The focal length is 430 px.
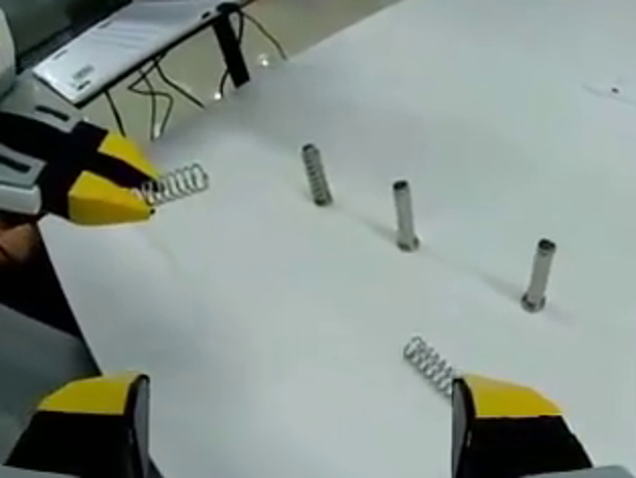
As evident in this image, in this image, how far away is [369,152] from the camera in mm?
423

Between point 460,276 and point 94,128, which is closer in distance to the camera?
point 94,128

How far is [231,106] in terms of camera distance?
1.895ft

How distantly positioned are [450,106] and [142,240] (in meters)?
0.365

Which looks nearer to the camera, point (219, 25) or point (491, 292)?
point (491, 292)

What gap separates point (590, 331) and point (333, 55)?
552mm

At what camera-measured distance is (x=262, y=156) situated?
0.464 metres

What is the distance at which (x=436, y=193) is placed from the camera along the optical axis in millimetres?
361

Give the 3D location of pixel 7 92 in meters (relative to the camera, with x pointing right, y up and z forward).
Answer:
(-0.197, 0.089, 0.208)

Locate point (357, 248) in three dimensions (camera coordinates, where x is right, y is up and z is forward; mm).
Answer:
(31, -7, 336)

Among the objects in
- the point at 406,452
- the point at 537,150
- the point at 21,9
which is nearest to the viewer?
the point at 406,452

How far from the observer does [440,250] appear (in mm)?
315

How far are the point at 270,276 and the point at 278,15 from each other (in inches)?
158.05

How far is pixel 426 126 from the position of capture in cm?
43.6

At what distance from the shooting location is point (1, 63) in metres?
0.183

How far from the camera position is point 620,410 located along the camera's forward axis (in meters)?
0.192

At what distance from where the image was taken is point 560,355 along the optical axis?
9.09 inches

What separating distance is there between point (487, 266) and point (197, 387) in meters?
0.220

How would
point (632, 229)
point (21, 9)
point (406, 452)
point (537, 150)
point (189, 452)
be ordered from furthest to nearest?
point (21, 9), point (537, 150), point (632, 229), point (189, 452), point (406, 452)

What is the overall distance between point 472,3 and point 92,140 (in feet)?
2.543

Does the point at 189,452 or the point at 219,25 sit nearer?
the point at 189,452

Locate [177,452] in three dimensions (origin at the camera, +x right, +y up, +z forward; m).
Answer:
(-0.087, -0.140, 0.242)

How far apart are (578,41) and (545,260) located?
1.646 feet
